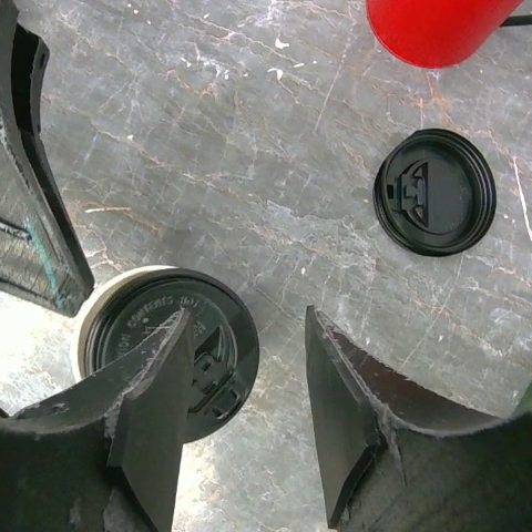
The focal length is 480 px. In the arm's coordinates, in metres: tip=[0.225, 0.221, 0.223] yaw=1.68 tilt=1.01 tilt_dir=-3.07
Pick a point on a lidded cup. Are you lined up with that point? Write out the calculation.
Lidded cup: at (227, 331)
Where the gripper would land, going straight down: (240, 322)
Gap right in the picture ≈ -0.006 m
Gap up in the picture ≈ -0.004 m
Picture right, in the arm's axes = (cos(yaw), sin(yaw)) = (cos(1.68), sin(1.68)) = (-0.109, 0.994)
Picture up, in the arm's axes = (-sin(yaw), cos(yaw)) = (-0.994, -0.109)
Move = gap right × picture right + gap up × picture up = -0.006 × (-0.109, 0.994) + (-0.004) × (-0.994, -0.109) = (0.005, -0.006) m
Goal = tip + move = (0.225, 0.221) + (0.005, -0.006) = (0.230, 0.215) m
Distance to move = √(0.005² + (-0.006)²) = 0.008 m
Lined up (within 0.02 m)? 0.008 < 0.02, so yes
